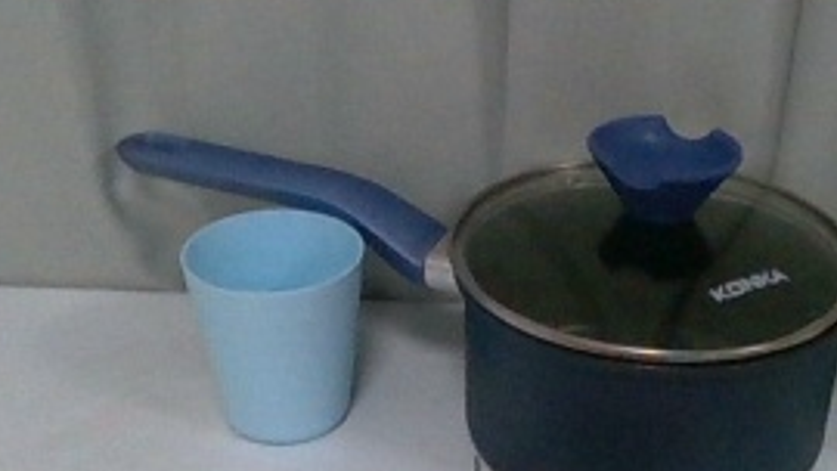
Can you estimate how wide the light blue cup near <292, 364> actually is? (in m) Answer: Something like 0.065 m.
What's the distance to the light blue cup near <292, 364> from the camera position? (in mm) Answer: Roughly 522 mm from the viewpoint.
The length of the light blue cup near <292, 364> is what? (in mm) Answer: My estimate is 104 mm.
